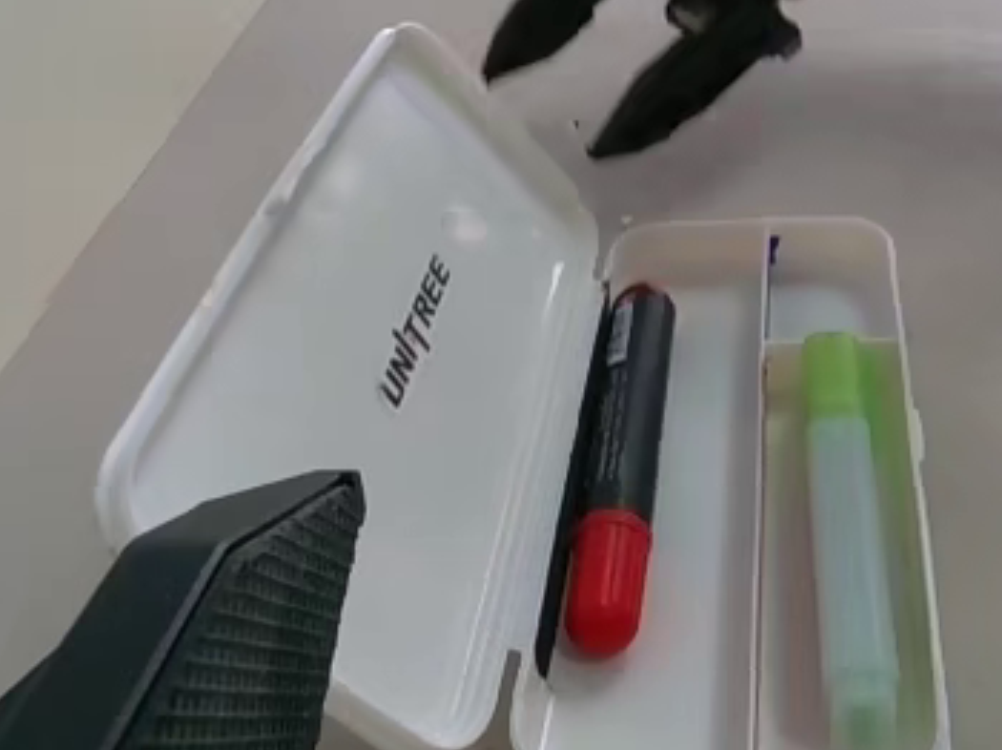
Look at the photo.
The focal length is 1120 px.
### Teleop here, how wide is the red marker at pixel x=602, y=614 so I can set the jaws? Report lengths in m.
0.016 meters

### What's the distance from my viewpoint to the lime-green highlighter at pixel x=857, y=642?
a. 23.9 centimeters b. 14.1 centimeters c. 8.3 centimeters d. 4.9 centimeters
a. 23.9 centimeters

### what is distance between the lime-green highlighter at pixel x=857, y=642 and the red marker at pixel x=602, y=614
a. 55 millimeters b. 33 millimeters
a. 55 millimeters

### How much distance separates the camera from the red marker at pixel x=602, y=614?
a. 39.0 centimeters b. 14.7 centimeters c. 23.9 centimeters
c. 23.9 centimeters

